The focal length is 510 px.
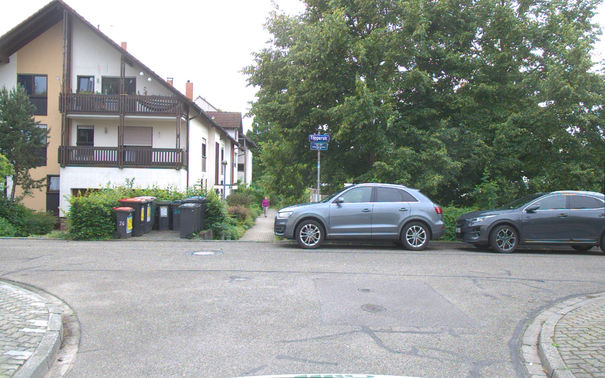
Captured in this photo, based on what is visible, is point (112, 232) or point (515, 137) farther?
point (515, 137)

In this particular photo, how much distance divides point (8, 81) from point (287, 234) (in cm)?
2476

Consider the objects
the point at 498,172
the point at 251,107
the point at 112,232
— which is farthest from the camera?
the point at 251,107

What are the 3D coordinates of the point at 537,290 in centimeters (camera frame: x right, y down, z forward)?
(354, 153, 785)

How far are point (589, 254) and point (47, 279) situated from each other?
1147 cm

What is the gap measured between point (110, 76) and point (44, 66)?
3747 mm

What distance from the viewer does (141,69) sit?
29.7m

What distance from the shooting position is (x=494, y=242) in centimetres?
1224

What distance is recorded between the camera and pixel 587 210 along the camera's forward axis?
12.2 meters

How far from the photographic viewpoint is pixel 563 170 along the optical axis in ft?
53.9

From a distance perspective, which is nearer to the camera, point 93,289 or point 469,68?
point 93,289

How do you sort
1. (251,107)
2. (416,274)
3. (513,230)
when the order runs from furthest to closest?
(251,107) → (513,230) → (416,274)

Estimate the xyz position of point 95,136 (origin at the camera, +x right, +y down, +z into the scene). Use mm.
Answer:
(-12289, -2722, 29526)

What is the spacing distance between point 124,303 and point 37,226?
68.5 ft

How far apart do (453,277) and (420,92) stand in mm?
9004

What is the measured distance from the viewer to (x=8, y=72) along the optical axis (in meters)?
29.3

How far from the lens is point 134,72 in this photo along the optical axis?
97.1 ft

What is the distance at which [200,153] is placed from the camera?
3459cm

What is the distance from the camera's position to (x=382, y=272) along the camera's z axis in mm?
9012

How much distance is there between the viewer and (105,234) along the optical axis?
1450 centimetres

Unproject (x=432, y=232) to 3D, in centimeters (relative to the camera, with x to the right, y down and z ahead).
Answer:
(308, 109, 1254)

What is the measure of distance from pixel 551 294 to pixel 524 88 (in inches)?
427
